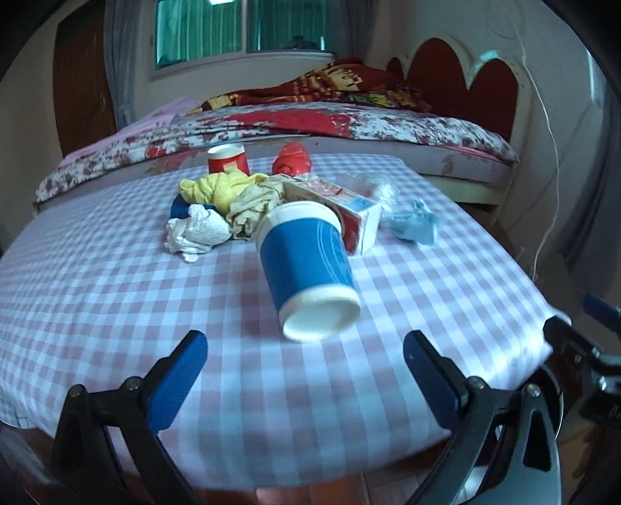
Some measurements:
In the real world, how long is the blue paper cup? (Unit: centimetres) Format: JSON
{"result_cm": 10.2}
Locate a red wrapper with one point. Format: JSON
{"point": [292, 162]}
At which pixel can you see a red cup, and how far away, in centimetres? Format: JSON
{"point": [228, 159], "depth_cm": 28.3}
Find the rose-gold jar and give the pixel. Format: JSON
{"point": null}
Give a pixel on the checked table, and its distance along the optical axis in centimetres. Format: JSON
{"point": [117, 311], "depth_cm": 17.7}
